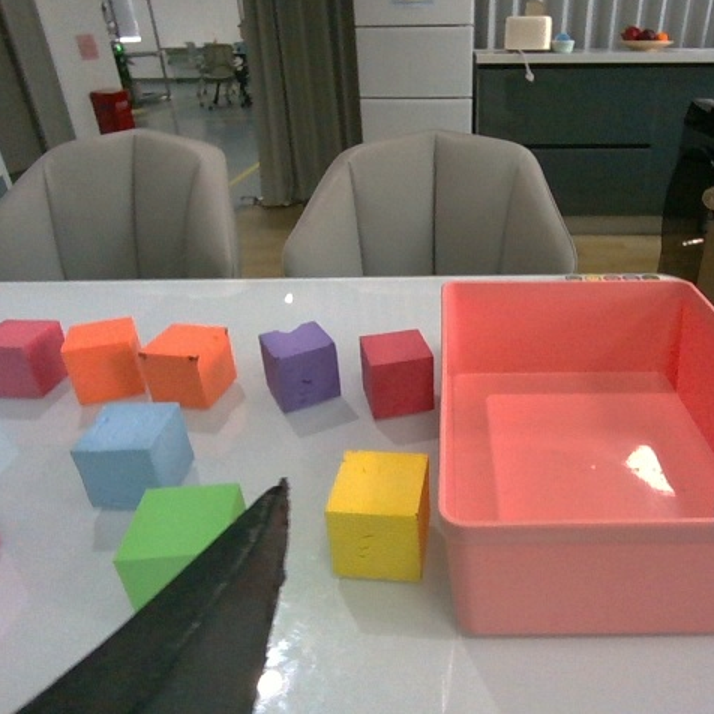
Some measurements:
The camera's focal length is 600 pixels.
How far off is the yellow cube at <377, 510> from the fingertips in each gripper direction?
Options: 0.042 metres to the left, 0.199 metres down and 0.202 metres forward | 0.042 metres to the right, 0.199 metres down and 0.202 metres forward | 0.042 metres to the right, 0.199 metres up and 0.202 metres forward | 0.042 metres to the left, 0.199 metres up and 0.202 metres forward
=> 0.042 metres to the left, 0.199 metres down and 0.202 metres forward
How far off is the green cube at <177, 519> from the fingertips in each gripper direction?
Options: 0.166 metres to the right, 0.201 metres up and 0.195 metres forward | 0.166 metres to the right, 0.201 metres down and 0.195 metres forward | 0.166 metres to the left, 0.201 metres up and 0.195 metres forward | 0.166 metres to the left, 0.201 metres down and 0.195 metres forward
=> 0.166 metres to the left, 0.201 metres down and 0.195 metres forward
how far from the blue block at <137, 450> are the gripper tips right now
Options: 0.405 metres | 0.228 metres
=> 0.405 metres
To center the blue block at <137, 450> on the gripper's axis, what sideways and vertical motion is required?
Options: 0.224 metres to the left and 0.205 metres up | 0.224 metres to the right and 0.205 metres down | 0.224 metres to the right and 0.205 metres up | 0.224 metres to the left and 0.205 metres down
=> 0.224 metres to the left and 0.205 metres down
